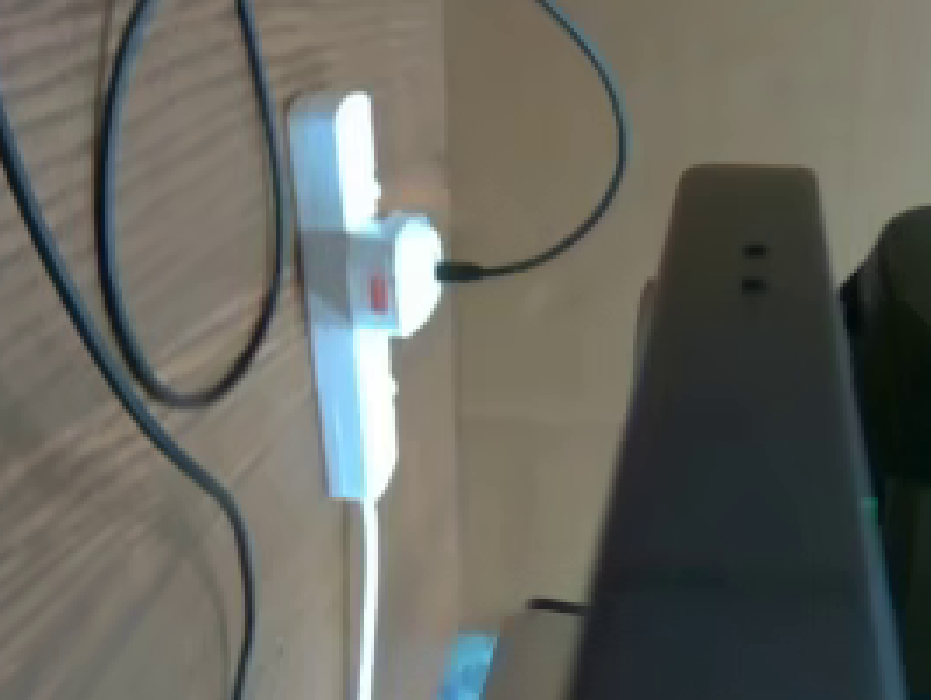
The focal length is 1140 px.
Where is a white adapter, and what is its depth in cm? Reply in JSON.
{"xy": [365, 253], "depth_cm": 53.0}
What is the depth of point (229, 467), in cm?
46.5
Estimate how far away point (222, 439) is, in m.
0.455
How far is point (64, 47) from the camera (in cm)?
32.1
